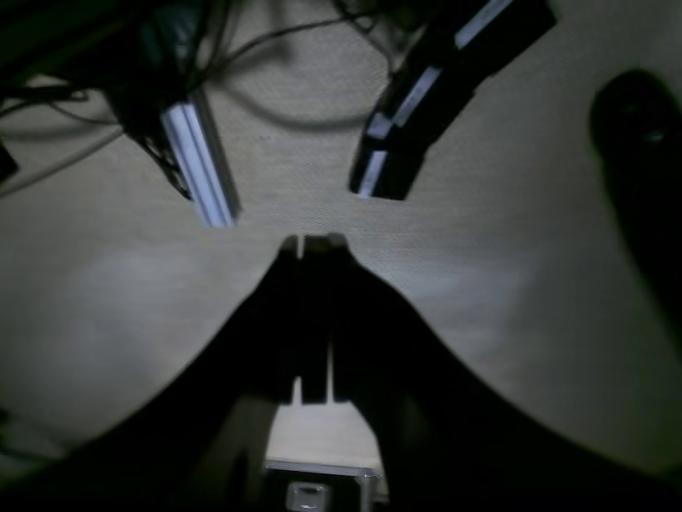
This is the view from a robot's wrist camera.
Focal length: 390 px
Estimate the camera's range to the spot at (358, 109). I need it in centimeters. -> 47.7 cm
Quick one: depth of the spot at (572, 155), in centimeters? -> 49.1 cm
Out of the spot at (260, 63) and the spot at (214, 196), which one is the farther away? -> The spot at (214, 196)
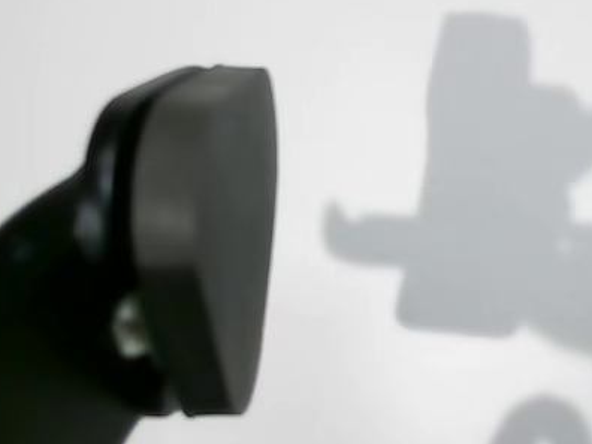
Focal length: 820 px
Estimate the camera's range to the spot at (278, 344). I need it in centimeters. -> 22.9 cm
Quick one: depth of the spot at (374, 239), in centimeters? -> 21.6 cm
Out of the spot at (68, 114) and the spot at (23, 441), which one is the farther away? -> The spot at (68, 114)
